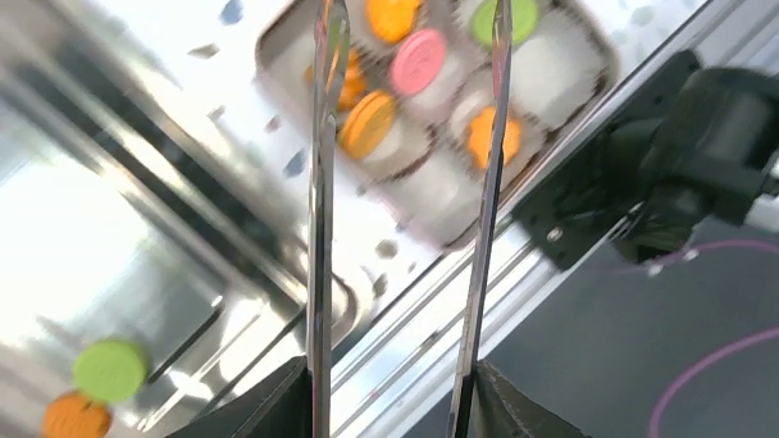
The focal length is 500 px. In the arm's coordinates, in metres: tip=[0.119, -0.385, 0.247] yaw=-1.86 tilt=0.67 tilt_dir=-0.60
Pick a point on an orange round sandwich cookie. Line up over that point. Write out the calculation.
Orange round sandwich cookie: at (74, 424)
Where the gripper would land: (327, 253)
Gap right in the picture ≈ -0.177 m
Gap up in the picture ≈ -0.112 m
Picture right, in the arm's axes = (cos(yaw), sin(yaw)) = (cos(-1.86), sin(-1.86)) = (-0.285, -0.958)
Picture up, in the arm's axes = (-sin(yaw), cos(yaw)) = (0.958, -0.285)
Move = gap right × picture right + gap up × picture up = -0.177 × (-0.285, -0.958) + (-0.112) × (0.958, -0.285) = (-0.057, 0.201) m
New position = tip + move = (0.119, -0.385) + (-0.057, 0.201) = (0.062, -0.184) m
Distance to move = √((-0.057)² + 0.201²) = 0.209 m
Lined up already (within 0.02 m)? 0.209 ≥ 0.02, so no
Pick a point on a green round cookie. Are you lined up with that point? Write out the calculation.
Green round cookie: at (112, 369)
Where the gripper would land: (327, 253)
Gap right in the picture ≈ -0.149 m
Gap up in the picture ≈ -0.074 m
Picture right, in the arm's axes = (cos(yaw), sin(yaw)) = (cos(-1.86), sin(-1.86)) = (-0.285, -0.958)
Picture up, in the arm's axes = (-sin(yaw), cos(yaw)) = (0.958, -0.285)
Move = gap right × picture right + gap up × picture up = -0.149 × (-0.285, -0.958) + (-0.074) × (0.958, -0.285) = (-0.028, 0.164) m
New position = tip + move = (0.119, -0.385) + (-0.028, 0.164) = (0.091, -0.221) m
Distance to move = √((-0.028)² + 0.164²) = 0.166 m
Lined up (within 0.02 m)? 0.166 ≥ 0.02, so no
